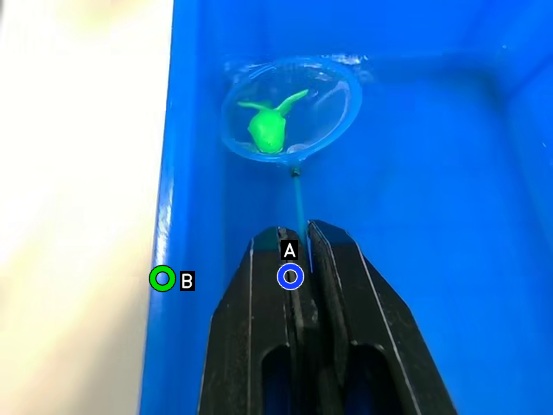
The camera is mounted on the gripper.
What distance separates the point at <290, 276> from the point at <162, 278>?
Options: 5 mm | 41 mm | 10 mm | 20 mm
41 mm
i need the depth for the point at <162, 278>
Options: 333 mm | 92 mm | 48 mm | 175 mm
92 mm
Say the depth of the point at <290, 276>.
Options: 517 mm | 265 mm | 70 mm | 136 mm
70 mm
